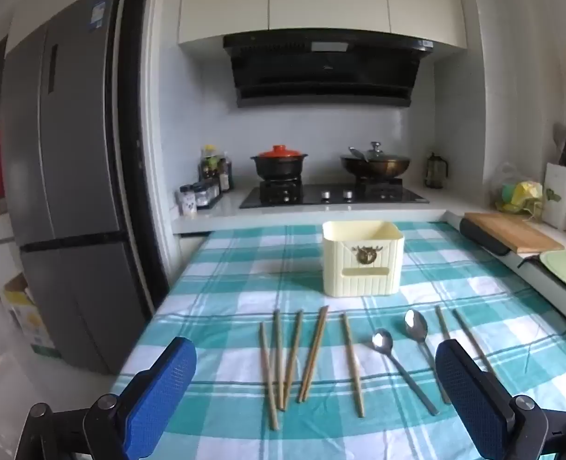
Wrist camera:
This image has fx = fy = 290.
Of the point at 141,201 and the cream holder at 361,258, nearest the camera position is the cream holder at 361,258.
The photo places the point at 249,230 at a depth of 0.99 m.
The segment joining the point at 133,270 and the cream holder at 361,258 has a length of 0.88 m.
With the point at 148,281 set to zero depth, the point at 408,179 sits at 0.47 m.
From the viewpoint of this photo, the point at 401,180 is 1.17 m away.
Measured from the camera, the point at 390,126 is 1.41 m away.
Taking depth into account, the point at 249,230 and the point at 390,126 are 0.98 m apart.
